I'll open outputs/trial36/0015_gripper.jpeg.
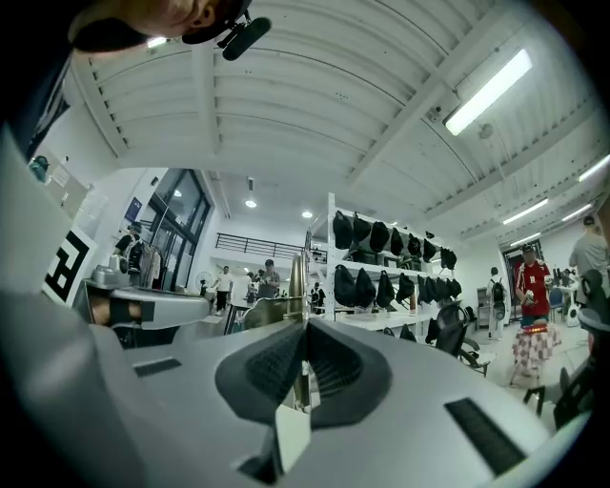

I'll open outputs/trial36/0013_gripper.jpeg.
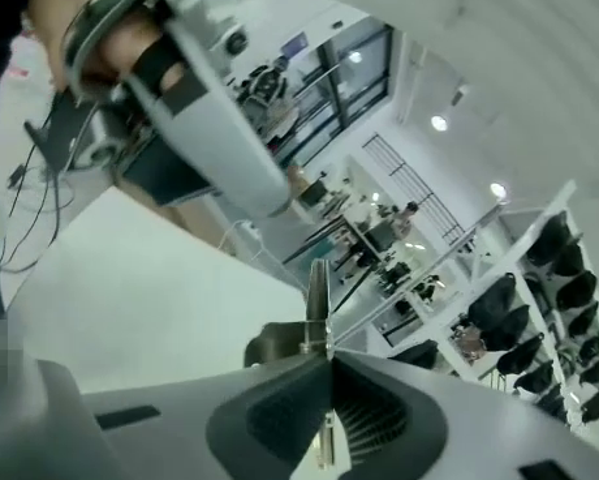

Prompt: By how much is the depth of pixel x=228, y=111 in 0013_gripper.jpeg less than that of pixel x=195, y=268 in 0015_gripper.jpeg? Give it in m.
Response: 4.76 metres.

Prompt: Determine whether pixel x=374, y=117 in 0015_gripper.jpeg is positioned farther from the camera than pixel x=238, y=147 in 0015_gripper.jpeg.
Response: No.

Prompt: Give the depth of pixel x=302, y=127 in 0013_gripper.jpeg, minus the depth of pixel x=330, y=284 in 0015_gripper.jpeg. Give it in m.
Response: 3.77 metres.

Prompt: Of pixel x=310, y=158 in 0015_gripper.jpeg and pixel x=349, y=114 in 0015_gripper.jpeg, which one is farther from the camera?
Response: Pixel x=310, y=158 in 0015_gripper.jpeg.

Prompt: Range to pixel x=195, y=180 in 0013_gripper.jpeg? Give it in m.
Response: 0.11 metres.

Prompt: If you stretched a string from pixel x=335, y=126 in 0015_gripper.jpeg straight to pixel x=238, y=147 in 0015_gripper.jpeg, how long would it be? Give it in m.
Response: 1.28 metres.

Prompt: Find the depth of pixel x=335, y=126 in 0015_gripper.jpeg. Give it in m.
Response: 1.33 metres.

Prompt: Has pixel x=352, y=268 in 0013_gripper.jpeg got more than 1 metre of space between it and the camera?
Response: Yes.

